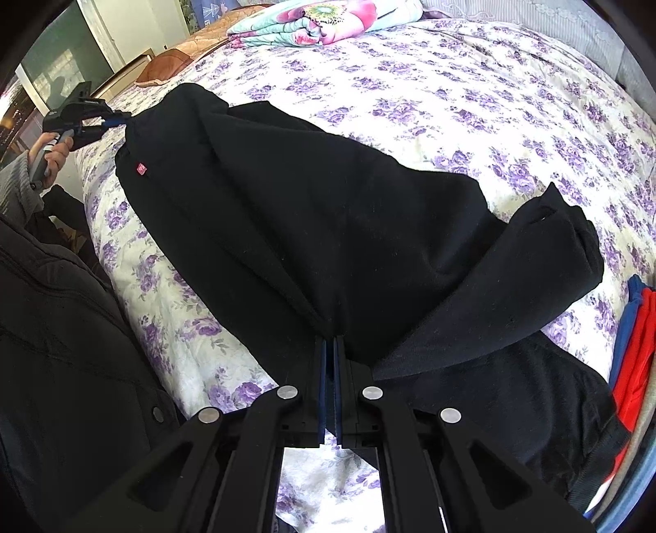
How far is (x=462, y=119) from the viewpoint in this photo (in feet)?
0.781

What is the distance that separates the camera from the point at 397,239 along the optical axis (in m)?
0.160

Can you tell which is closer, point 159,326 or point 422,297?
point 422,297

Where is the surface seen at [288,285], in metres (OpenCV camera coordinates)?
(-0.026, 0.004, 0.157)

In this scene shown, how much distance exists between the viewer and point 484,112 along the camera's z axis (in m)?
0.244

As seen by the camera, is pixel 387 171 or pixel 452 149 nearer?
pixel 387 171

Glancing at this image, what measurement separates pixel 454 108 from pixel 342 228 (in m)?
0.263

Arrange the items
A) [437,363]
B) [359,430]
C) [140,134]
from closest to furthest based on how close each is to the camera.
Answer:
[359,430]
[437,363]
[140,134]

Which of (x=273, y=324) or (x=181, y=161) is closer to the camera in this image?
(x=273, y=324)

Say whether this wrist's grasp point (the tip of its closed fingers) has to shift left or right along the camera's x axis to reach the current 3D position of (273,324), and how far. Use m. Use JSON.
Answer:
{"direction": "left", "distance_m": 0.036}

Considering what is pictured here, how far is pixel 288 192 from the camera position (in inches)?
6.91

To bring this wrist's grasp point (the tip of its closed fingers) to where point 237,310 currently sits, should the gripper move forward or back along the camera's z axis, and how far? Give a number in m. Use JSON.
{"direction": "forward", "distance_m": 0.032}

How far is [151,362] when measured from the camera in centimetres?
16.8

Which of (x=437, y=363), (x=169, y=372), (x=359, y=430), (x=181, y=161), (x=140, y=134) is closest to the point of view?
(x=359, y=430)

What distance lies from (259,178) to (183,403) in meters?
0.184

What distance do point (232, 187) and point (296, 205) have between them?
0.066 meters

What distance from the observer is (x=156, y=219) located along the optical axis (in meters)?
0.206

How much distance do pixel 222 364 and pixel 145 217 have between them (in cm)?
18.5

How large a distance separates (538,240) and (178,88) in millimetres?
515

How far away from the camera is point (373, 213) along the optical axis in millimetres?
170

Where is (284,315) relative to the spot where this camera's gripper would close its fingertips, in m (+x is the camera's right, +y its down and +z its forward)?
(-0.029, -0.014, 0.026)

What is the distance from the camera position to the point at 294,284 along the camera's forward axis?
0.156 meters

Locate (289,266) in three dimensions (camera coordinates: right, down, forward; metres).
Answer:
(-0.026, -0.008, 0.161)

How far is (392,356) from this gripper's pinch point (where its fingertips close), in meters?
0.035

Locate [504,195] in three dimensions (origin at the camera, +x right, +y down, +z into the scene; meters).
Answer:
(0.172, -0.082, 0.195)

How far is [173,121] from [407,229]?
32.8cm

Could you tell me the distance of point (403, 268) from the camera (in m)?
0.153
